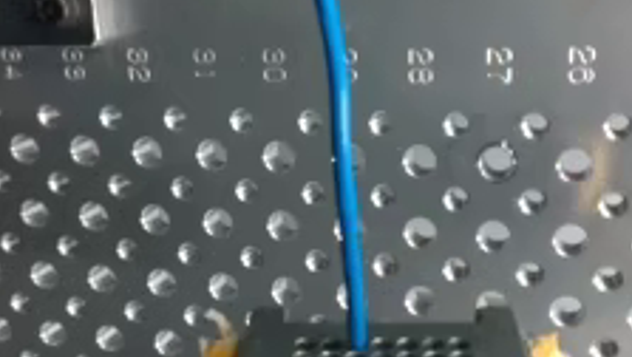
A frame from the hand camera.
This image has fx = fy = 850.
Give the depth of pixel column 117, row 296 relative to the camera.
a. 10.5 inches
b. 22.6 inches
a. 10.5 inches
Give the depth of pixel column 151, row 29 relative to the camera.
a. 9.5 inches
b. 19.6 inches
a. 9.5 inches
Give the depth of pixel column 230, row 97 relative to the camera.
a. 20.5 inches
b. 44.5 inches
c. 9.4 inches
c. 9.4 inches
